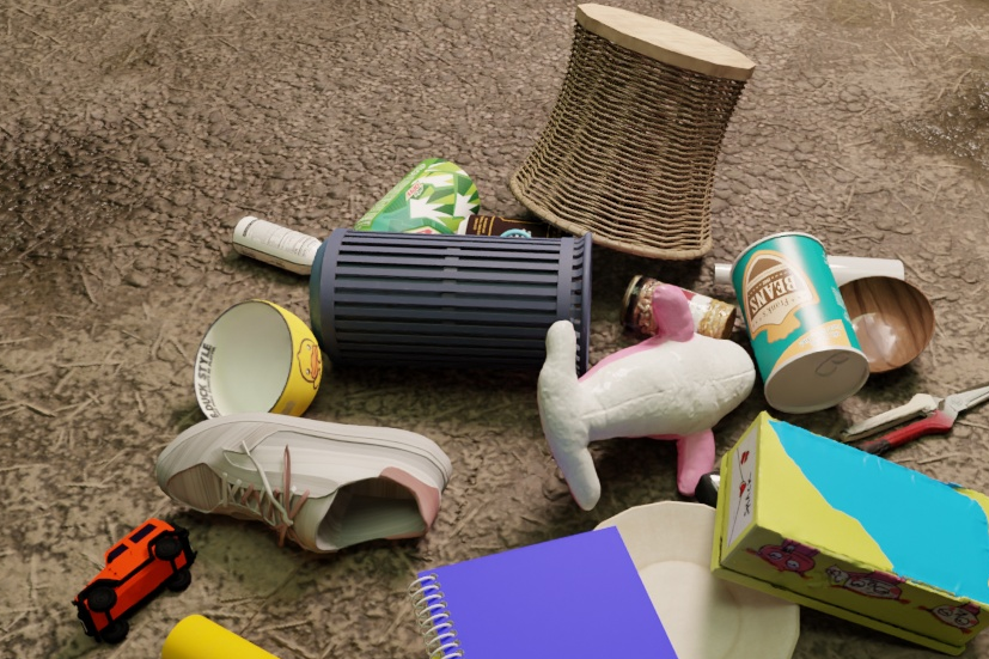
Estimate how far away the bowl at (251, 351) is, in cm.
97.8
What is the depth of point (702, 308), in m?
1.07
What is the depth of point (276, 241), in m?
1.12
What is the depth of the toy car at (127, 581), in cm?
83.9
